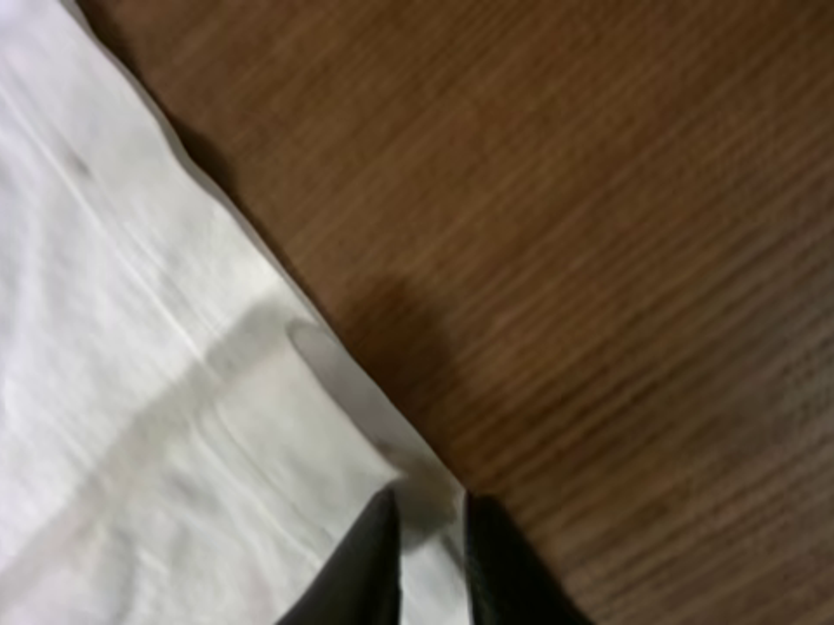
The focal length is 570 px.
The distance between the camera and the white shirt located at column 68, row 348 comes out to 0.121m.
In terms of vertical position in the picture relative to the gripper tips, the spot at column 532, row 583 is further down.
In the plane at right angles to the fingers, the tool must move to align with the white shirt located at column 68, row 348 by 0.082m to the left and 0.013m up.
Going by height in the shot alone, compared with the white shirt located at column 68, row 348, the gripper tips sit lower.
